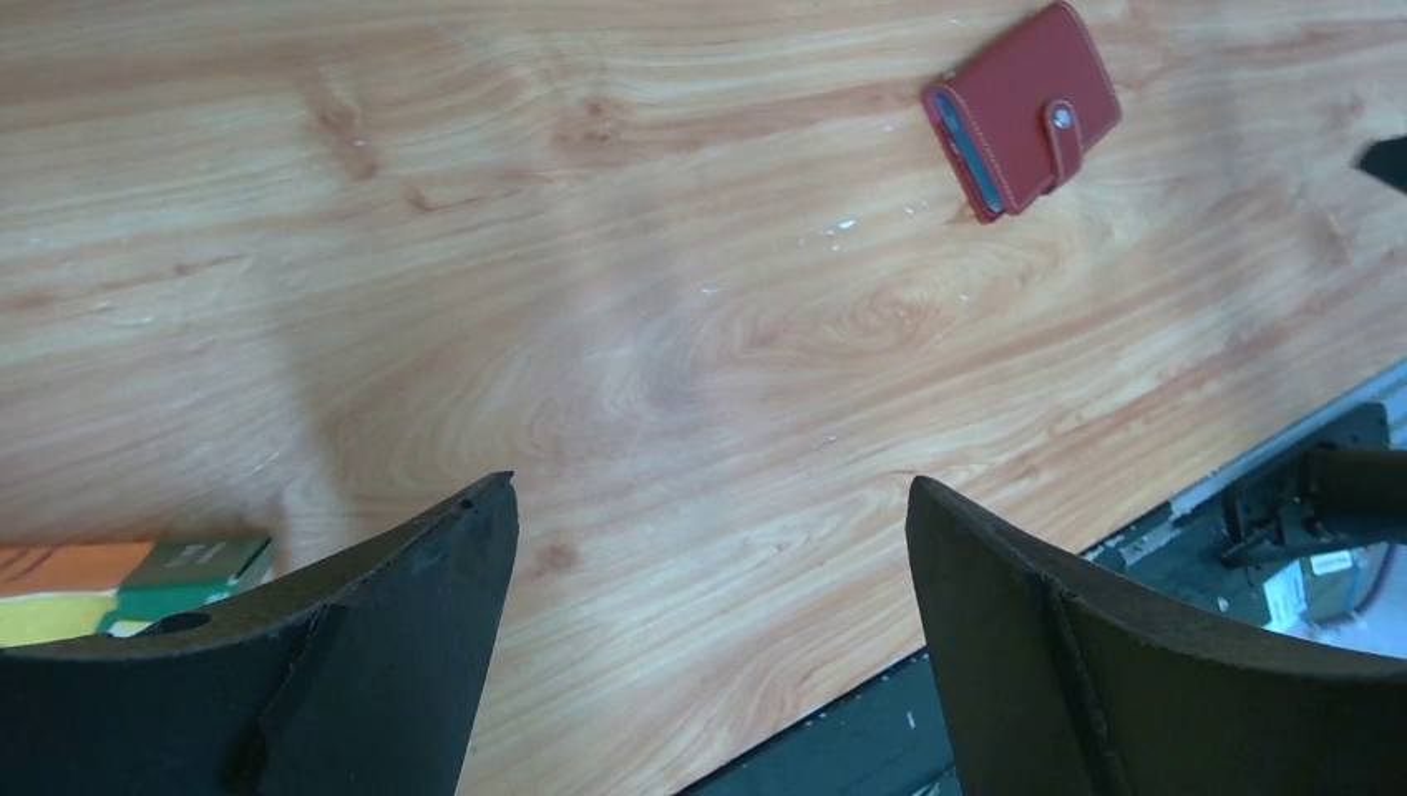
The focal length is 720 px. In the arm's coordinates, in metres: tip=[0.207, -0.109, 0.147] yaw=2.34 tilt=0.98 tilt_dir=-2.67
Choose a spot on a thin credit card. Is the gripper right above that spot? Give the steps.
Thin credit card: pixel (979, 173)
Going straight down, the gripper lands at: (561, 457)
Gap right in the image ≈ 0.199 m
Gap up in the image ≈ 0.140 m
Image right, in the arm's axes = (cos(yaw), sin(yaw)) = (cos(2.34), sin(2.34)) = (-0.696, 0.718)
Image up, in the arm's axes = (-sin(yaw), cos(yaw)) = (-0.718, -0.696)
Move = gap right × image right + gap up × image up = 0.199 × (-0.696, 0.718) + 0.140 × (-0.718, -0.696) = (-0.239, 0.045) m
Goal = tip + move = (0.207, -0.109) + (-0.239, 0.045) = (-0.032, -0.064) m
Distance to move = √((-0.239)² + 0.045²) = 0.243 m
Lined up (within 0.02 m)? 0.243 ≥ 0.02, so no
